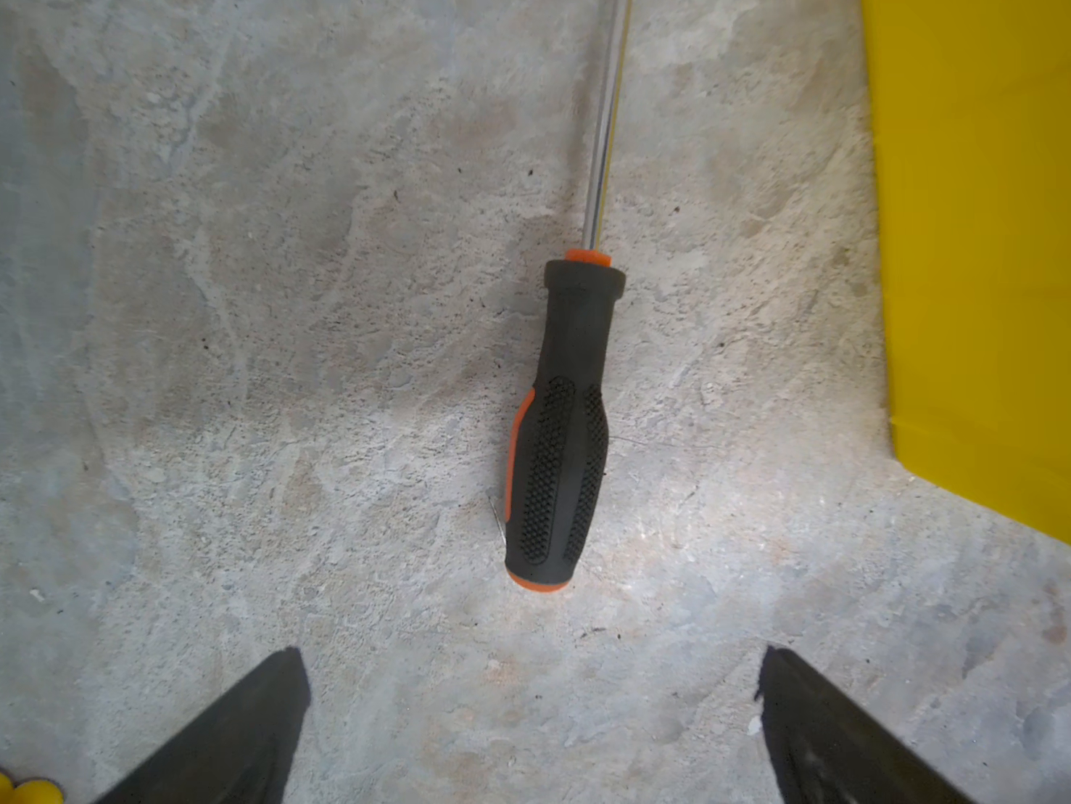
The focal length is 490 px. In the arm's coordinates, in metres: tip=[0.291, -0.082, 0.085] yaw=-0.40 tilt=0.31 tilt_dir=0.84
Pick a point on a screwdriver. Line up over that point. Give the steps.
Screwdriver: pixel (559, 439)
Spot straight below the gripper: (521, 526)
Offset right in the image ≈ 0.011 m
Offset up in the image ≈ 0.025 m
Image right, in the arm's axes = (cos(yaw), sin(yaw)) = (cos(-0.40), sin(-0.40)) = (0.921, -0.389)
Image up, in the arm's axes = (-sin(yaw), cos(yaw)) = (0.389, 0.921)
Move = offset right × image right + offset up × image up = 0.011 × (0.921, -0.389) + 0.025 × (0.389, 0.921) = (0.020, 0.019) m
Target = tip + move = (0.291, -0.082) + (0.020, 0.019) = (0.311, -0.063) m
Distance to move = √(0.020² + 0.019²) = 0.028 m
Already lined up (within 0.02 m)? 0.028 ≥ 0.02, so no
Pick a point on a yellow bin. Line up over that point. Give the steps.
Yellow bin: pixel (1061, 55)
Spot straight below the gripper: (521, 526)
Offset right in the image ≈ 0.109 m
Offset up in the image ≈ 0.110 m
Image right, in the arm's axes = (cos(yaw), sin(yaw)) = (cos(-0.40), sin(-0.40)) = (0.921, -0.389)
Image up, in the arm's axes = (-sin(yaw), cos(yaw)) = (0.389, 0.921)
Move = offset right × image right + offset up × image up = 0.109 × (0.921, -0.389) + 0.110 × (0.389, 0.921) = (0.143, 0.059) m
Target = tip + move = (0.291, -0.082) + (0.143, 0.059) = (0.434, -0.023) m
Distance to move = √(0.143² + 0.059²) = 0.155 m
Already lined up (within 0.02 m)? 0.155 ≥ 0.02, so no
